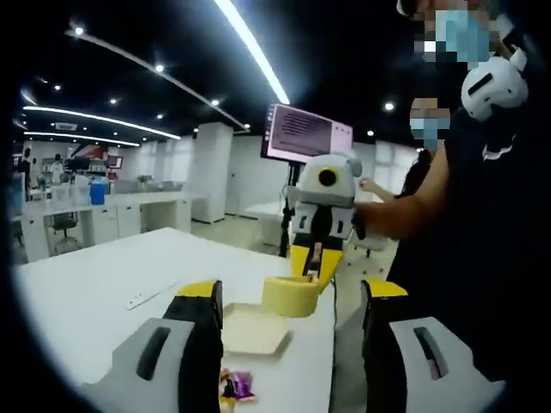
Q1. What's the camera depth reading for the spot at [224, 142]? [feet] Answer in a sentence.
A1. I'd say 14.1 feet.

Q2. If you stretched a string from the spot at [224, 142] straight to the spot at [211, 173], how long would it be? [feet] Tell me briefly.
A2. 3.0 feet

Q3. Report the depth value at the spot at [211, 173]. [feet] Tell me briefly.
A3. 13.4 feet.

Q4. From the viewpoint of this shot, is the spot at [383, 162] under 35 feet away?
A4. Yes.

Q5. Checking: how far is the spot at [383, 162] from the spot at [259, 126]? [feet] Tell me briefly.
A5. Roughly 11.5 feet.

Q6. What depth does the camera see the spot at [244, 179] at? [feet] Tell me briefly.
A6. 16.4 feet.

